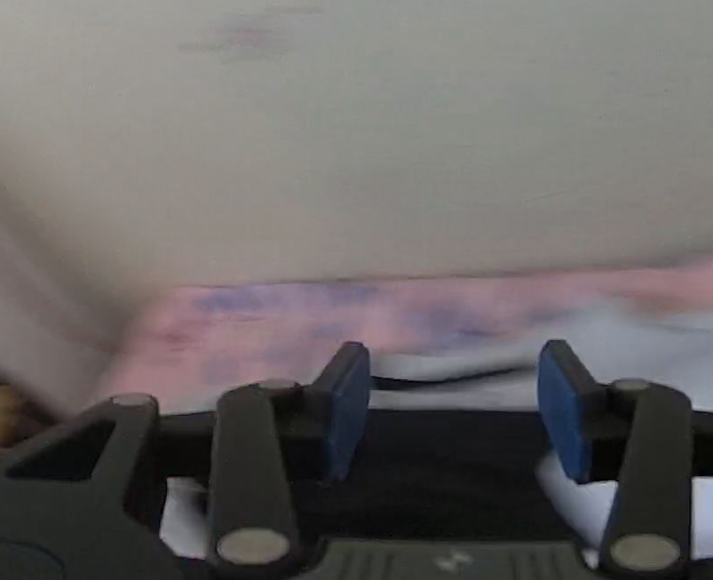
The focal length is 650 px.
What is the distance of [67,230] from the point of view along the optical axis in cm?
67.1

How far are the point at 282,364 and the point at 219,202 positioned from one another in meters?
0.126

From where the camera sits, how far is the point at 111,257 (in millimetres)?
671

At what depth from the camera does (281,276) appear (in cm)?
52.6

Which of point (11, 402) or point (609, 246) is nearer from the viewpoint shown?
point (609, 246)

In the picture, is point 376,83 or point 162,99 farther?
point 162,99

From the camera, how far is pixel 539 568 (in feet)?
0.177

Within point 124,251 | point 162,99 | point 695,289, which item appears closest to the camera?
point 695,289

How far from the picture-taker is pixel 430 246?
405 millimetres

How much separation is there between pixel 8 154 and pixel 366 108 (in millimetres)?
442

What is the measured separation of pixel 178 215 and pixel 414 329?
23.3 cm

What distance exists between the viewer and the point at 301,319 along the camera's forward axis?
485 mm

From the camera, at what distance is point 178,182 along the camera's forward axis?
47.8 cm

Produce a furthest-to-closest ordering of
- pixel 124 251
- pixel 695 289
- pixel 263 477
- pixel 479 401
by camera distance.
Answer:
1. pixel 124 251
2. pixel 479 401
3. pixel 695 289
4. pixel 263 477

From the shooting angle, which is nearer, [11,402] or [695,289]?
[695,289]

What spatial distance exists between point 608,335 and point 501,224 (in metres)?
0.095

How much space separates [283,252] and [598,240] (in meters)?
0.244

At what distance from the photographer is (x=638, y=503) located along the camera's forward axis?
64 millimetres

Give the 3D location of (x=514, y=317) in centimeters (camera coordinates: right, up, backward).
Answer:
(8.4, -1.5, -34.6)

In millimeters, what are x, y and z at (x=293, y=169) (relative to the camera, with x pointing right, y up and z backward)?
(-40, 74, -402)

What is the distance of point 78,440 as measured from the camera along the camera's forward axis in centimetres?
8.3

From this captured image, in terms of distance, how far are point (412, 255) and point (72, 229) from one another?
1.372ft

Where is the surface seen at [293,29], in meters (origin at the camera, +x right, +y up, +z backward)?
(-0.033, 0.126, -0.305)
